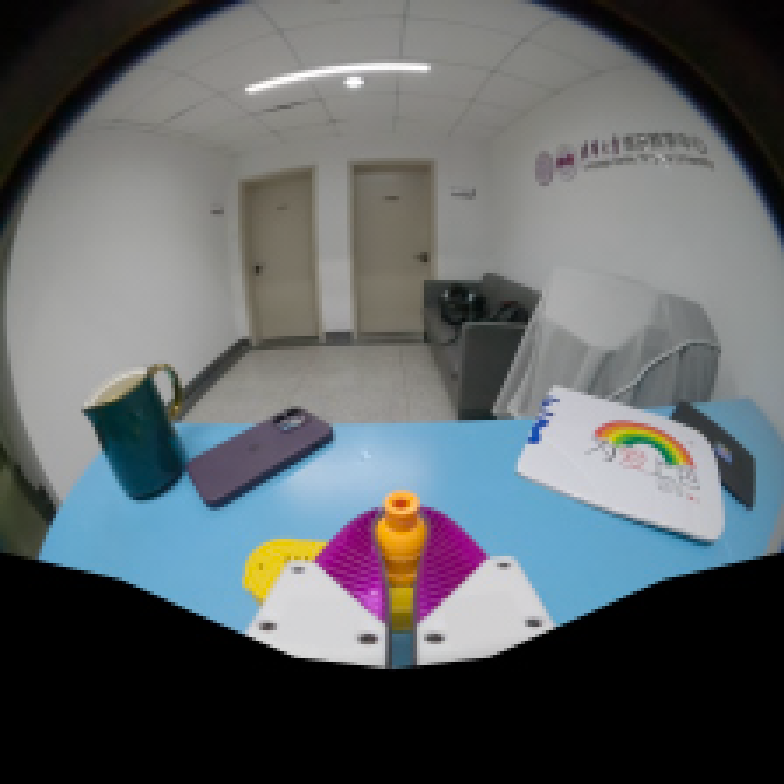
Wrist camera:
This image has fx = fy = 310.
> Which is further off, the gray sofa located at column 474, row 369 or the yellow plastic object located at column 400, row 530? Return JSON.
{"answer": "gray sofa"}
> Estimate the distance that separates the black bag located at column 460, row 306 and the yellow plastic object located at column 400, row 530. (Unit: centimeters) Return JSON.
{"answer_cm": 262.0}
